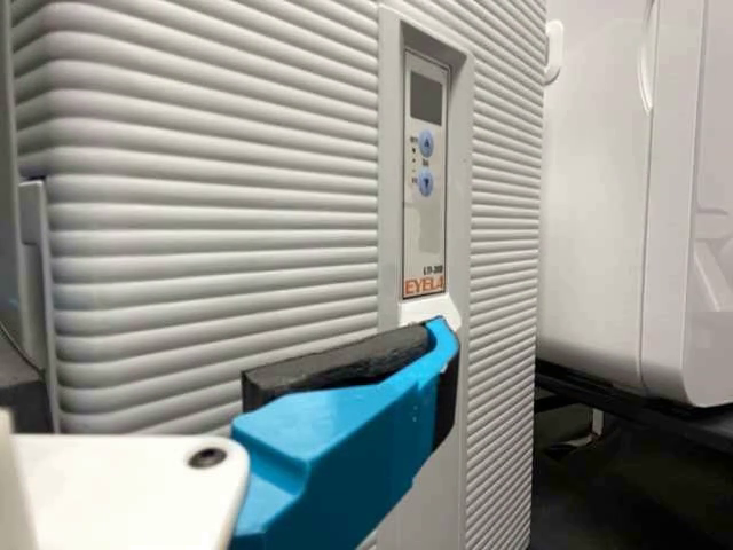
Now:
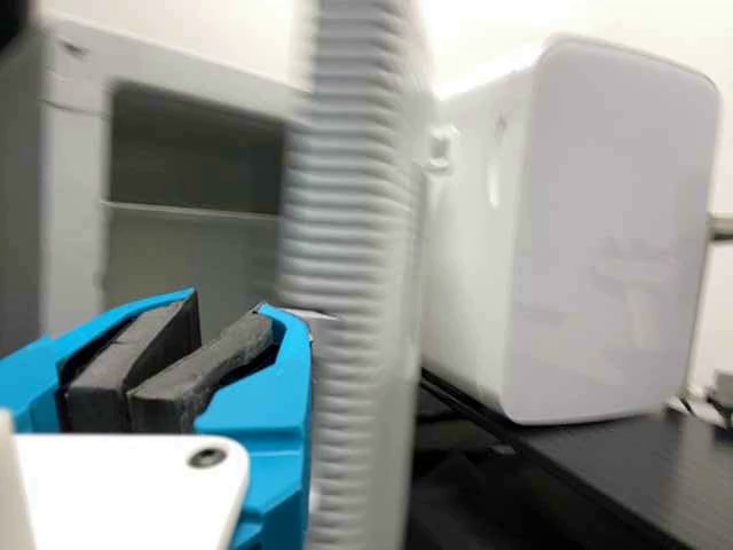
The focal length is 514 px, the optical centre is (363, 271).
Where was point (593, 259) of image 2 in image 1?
out of view
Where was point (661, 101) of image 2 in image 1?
out of view
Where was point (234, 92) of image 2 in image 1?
out of view
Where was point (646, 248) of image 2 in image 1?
out of view
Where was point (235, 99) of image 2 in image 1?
out of view
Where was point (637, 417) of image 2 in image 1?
out of view
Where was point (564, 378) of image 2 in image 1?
out of view
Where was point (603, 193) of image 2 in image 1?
out of view
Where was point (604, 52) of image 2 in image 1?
out of view
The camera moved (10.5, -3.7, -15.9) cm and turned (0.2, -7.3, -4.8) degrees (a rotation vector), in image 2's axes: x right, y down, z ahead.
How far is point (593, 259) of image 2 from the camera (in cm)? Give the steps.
Same point in image 1: out of view, so can't triangulate
Depth: about 47.6 cm
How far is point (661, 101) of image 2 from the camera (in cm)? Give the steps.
Same point in image 1: out of view, so can't triangulate
Depth: about 47.5 cm
